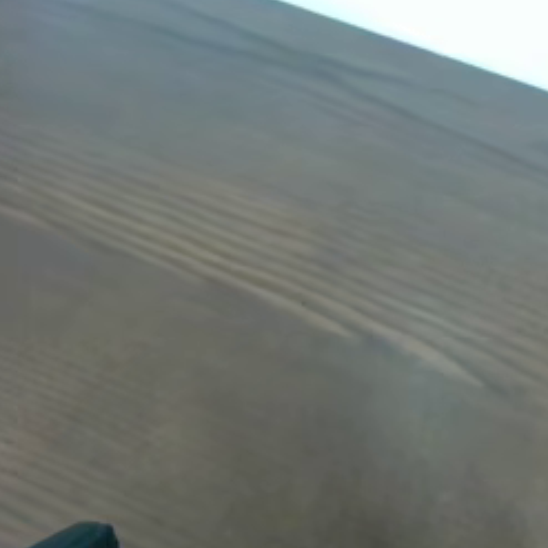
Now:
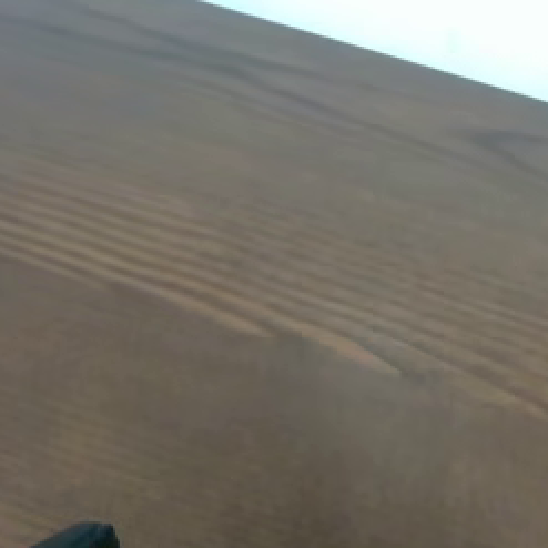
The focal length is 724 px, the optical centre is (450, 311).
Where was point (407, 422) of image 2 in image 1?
[489, 435]
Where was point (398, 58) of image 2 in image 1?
[484, 69]
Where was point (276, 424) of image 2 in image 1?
[362, 428]
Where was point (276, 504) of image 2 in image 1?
[361, 507]
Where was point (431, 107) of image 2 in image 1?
[516, 120]
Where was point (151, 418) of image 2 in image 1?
[244, 413]
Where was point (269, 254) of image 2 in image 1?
[358, 258]
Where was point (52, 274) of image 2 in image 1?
[153, 266]
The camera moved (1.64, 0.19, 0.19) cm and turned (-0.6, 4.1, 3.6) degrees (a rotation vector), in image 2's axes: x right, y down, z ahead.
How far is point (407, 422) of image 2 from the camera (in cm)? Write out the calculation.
Same point in image 1: (489, 435)
Lens distortion: small
Corrected for the turn = (489, 435) rotated by (0.6, -4.1, -3.6) degrees = (445, 426)
Parallax in x = 445 - 407 = 38 px
Pixels from centre = 445 - 450 = -5 px
Depth = (focal length * move right - pixels from centre * move ahead) / parallax = (724 * 1.64 - (-5) * 0.19) / 38 = (1187.36 - (-0.95)) / 38 = 1188.31 / 38 = 31.3 cm
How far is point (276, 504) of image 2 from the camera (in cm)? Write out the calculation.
Same point in image 1: (361, 507)
Lens distortion: small
Corrected for the turn = (361, 507) rotated by (0.6, -4.1, -3.6) degrees = (321, 508)
Parallax in x = 321 - 276 = 45 px
Pixels from centre = 321 - 450 = -129 px
Depth = (focal length * move right - pixels from centre * move ahead) / parallax = (724 * 1.64 - (-129) * 0.19) / 45 = (1187.36 - (-24.51)) / 45 = 1211.87 / 45 = 26.9 cm
